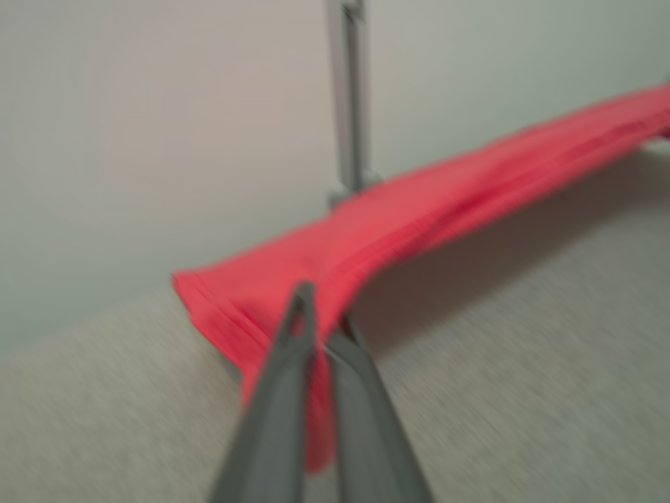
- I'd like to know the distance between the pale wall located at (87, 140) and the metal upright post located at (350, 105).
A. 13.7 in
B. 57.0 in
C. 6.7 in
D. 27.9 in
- A.
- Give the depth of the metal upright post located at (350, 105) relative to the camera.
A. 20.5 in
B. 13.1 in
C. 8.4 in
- A.
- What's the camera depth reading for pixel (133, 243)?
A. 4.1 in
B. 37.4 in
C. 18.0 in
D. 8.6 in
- C.
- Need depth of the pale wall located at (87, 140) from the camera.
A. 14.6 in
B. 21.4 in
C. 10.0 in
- A.
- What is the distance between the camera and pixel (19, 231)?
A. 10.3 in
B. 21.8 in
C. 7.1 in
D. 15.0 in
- D.
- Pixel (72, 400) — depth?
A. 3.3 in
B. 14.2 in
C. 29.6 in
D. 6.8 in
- D.
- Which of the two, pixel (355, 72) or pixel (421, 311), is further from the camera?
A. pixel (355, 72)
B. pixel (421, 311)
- A.
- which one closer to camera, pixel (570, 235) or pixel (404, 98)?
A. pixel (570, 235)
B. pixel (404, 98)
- A.
